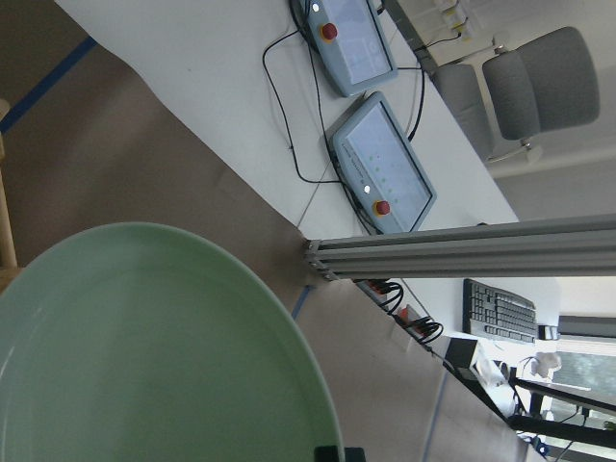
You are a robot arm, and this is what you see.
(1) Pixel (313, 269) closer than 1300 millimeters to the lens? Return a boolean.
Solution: true
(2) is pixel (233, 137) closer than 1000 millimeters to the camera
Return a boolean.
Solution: true
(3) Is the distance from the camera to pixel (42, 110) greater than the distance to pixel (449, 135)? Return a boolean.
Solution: false
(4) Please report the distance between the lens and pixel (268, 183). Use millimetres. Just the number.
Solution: 756
